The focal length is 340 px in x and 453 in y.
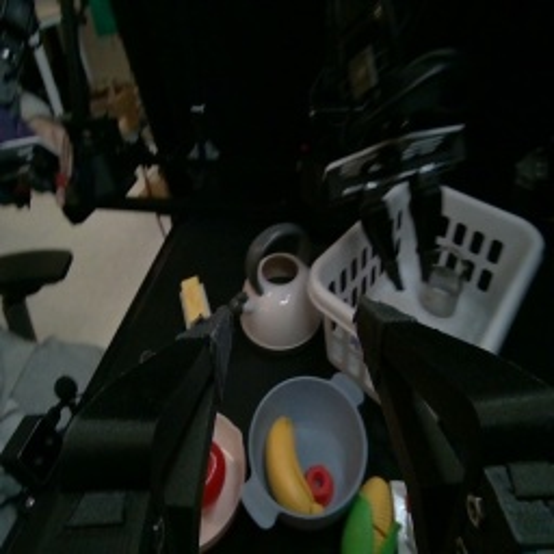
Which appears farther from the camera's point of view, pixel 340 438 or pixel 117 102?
pixel 117 102

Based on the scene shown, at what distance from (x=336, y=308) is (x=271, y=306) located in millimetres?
122

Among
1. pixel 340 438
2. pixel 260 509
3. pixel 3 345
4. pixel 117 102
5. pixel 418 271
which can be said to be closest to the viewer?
pixel 260 509

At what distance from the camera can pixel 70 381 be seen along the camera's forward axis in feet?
1.41

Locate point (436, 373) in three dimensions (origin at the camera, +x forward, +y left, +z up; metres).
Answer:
(0.086, -0.041, -0.017)

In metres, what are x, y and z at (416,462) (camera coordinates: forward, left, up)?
(0.105, -0.043, -0.041)

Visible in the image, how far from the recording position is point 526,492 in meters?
0.07

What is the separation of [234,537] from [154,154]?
667mm

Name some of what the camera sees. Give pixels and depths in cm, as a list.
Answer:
- grey-blue bowl [304, 444]: 39.6 cm

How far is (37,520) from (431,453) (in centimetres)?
42.9

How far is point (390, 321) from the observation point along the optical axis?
117 mm

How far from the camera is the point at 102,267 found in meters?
1.69

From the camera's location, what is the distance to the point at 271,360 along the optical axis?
1.577ft

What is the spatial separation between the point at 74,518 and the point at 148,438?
1.8cm

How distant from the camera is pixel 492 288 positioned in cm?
50.5

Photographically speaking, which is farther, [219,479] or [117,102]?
[117,102]

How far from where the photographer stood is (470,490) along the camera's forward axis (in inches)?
2.99

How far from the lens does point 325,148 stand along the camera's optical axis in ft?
2.06
